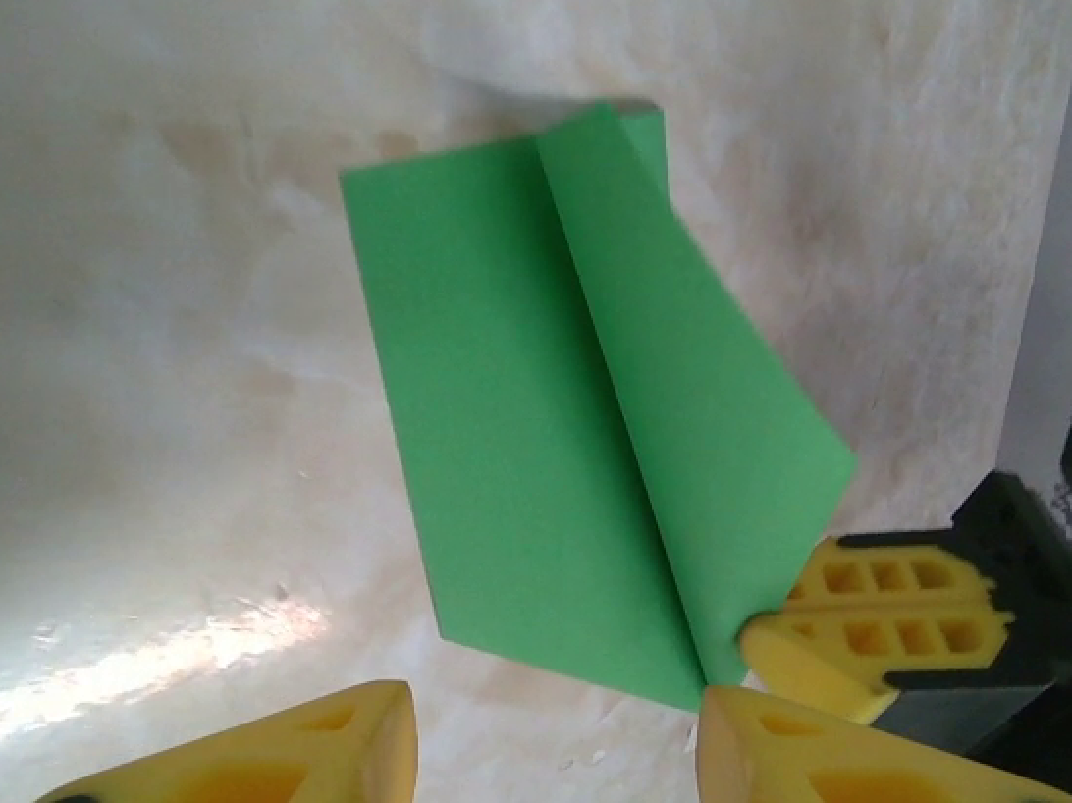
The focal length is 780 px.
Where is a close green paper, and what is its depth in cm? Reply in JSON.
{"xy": [627, 481], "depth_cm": 20.7}
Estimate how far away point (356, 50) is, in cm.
12.6
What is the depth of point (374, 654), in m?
0.15
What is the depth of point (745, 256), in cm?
23.9
